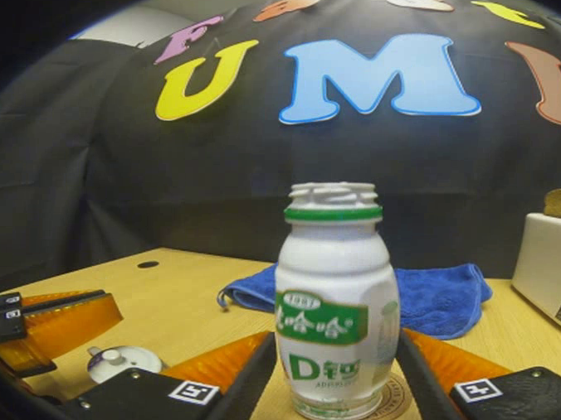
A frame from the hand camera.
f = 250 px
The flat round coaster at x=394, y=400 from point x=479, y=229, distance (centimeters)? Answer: Just about 35.4 cm.
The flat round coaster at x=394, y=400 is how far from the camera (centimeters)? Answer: Roughly 11.7 cm.
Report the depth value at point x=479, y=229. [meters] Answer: 0.324 m from the camera.
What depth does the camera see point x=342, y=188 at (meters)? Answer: Approximately 0.103 m.
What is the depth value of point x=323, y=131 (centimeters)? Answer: I'd say 42.4 cm.
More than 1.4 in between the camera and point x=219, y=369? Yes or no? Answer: yes
